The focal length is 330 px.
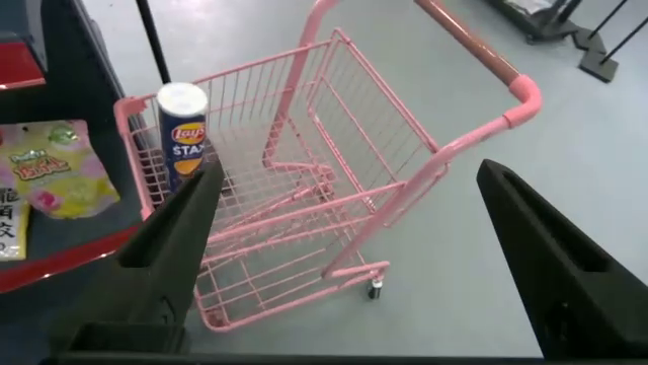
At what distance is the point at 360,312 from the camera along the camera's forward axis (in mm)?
1149

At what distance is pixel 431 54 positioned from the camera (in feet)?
6.74

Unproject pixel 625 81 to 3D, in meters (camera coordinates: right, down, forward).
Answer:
(2.034, -0.710, 2.235)

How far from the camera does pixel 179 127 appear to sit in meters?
0.48

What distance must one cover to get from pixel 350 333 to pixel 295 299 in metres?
0.22

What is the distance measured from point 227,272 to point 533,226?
1094 millimetres

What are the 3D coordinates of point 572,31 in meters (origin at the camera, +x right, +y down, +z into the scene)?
(1.807, -1.120, 2.391)

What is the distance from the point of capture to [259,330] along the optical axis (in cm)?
106.6

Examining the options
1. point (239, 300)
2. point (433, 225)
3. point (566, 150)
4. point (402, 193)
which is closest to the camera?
point (402, 193)

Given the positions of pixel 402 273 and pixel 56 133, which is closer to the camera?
pixel 56 133

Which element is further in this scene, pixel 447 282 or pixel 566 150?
pixel 566 150

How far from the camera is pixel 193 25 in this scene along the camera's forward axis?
1.79m

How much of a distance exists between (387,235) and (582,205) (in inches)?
42.13

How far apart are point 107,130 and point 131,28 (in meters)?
1.20

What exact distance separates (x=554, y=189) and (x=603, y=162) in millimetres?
434

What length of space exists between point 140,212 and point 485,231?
1288 millimetres

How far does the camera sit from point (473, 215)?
1.43 meters

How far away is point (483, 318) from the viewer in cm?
121.0

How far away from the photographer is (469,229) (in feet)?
4.58

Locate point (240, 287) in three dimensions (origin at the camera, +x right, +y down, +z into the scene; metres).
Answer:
(-0.259, 0.320, 1.063)

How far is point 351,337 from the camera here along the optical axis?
3.619 feet

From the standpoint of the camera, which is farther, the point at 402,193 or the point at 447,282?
the point at 447,282

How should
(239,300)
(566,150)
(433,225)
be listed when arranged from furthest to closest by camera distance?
(566,150)
(433,225)
(239,300)
